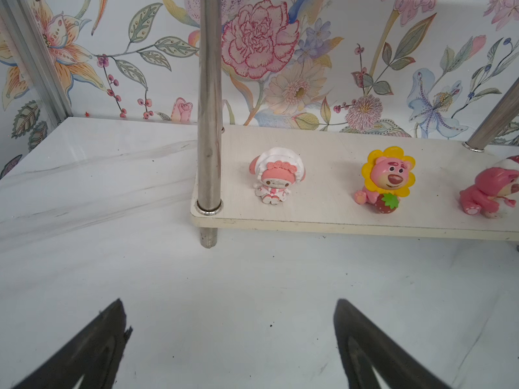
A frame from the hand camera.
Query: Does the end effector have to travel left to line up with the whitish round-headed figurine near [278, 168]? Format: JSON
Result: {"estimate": false}
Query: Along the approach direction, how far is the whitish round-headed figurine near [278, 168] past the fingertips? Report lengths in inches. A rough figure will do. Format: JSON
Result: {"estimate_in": 6}
